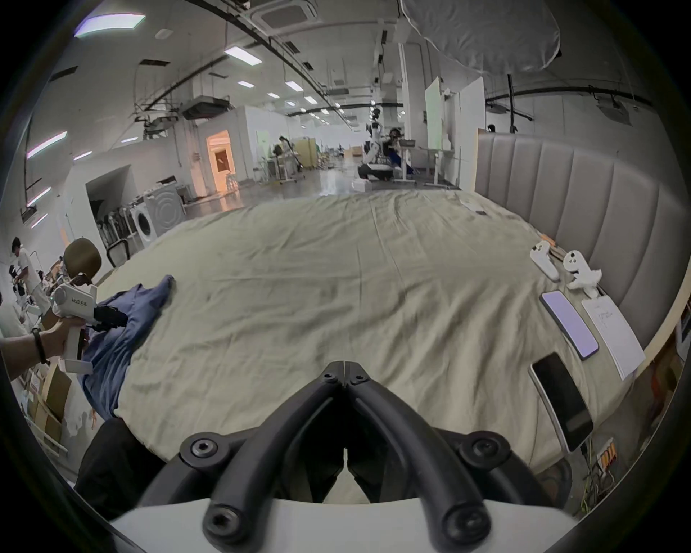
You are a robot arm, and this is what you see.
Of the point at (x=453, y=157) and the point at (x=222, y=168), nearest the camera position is the point at (x=453, y=157).
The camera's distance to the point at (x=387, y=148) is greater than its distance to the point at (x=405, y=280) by 3.48 m.
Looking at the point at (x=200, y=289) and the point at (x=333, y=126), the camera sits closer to the point at (x=200, y=289).
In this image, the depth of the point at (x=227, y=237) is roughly 0.65 m.
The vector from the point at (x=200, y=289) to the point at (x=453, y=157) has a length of 4.05 m.
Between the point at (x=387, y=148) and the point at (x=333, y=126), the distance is 3.50 m.
